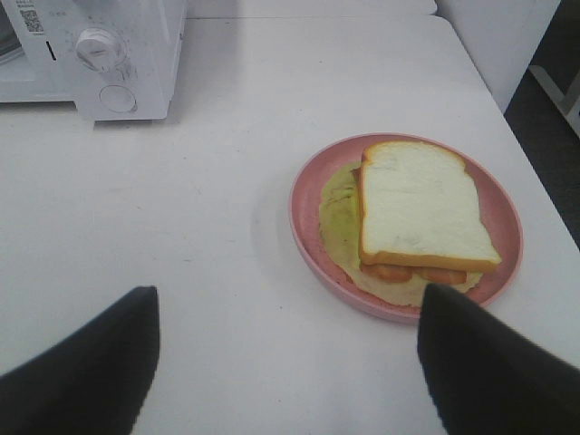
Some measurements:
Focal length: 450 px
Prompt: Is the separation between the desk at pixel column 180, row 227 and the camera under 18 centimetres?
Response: Nope

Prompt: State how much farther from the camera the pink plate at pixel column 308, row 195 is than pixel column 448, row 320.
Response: Approx. 34.1 centimetres

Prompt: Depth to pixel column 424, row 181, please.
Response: Approx. 40.8 centimetres

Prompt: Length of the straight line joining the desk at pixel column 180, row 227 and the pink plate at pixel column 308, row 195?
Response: Approx. 12.7 centimetres

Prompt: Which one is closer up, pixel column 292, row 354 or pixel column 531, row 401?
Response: Pixel column 531, row 401

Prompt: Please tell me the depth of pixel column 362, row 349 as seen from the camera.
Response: Approx. 36.2 centimetres

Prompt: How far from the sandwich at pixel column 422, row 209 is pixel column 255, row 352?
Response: Approx. 18.2 centimetres

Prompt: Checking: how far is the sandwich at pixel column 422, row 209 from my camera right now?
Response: Approx. 38.8 centimetres

